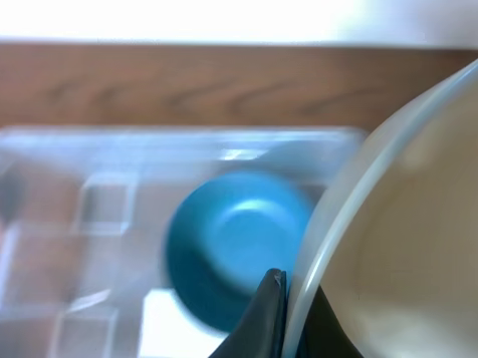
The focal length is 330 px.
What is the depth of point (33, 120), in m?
0.495
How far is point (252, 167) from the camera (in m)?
0.369
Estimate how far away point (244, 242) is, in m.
0.395
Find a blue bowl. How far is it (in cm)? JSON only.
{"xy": [239, 224], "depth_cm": 39.7}
